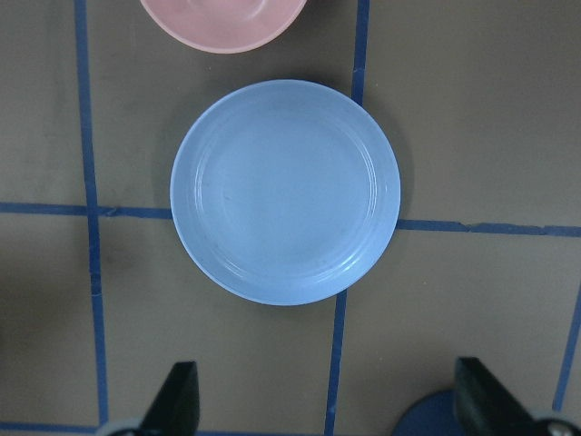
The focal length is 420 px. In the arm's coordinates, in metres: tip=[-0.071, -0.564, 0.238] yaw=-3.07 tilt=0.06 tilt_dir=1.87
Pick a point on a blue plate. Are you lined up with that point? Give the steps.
Blue plate: pixel (285, 188)
Going straight down, the gripper lands at: (302, 237)
Offset right in the picture ≈ -0.016 m
Offset up in the picture ≈ 0.046 m
Picture right, in the arm's axes = (cos(yaw), sin(yaw)) = (cos(-3.07), sin(-3.07)) = (-0.997, -0.072)
Picture up, in the arm's axes = (-sin(yaw), cos(yaw)) = (0.072, -0.997)
Move = offset right × picture right + offset up × picture up = -0.016 × (-0.997, -0.072) + 0.046 × (0.072, -0.997) = (0.019, -0.045) m
New position = tip + move = (-0.071, -0.564) + (0.019, -0.045) = (-0.052, -0.609) m
Distance to move = √(0.019² + (-0.045)²) = 0.049 m
Lined up (within 0.02 m)? 0.049 ≥ 0.02, so no
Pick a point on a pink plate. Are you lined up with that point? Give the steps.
Pink plate: pixel (214, 26)
Going straight down, the gripper lands at: (302, 237)
Offset right in the picture ≈ -0.069 m
Offset up in the picture ≈ 0.180 m
Picture right, in the arm's axes = (cos(yaw), sin(yaw)) = (cos(-3.07), sin(-3.07)) = (-0.997, -0.072)
Picture up, in the arm's axes = (-sin(yaw), cos(yaw)) = (0.072, -0.997)
Move = offset right × picture right + offset up × picture up = -0.069 × (-0.997, -0.072) + 0.180 × (0.072, -0.997) = (0.082, -0.174) m
New position = tip + move = (-0.071, -0.564) + (0.082, -0.174) = (0.011, -0.738) m
Distance to move = √(0.082² + (-0.174)²) = 0.192 m
Lined up (within 0.02 m)? 0.192 ≥ 0.02, so no
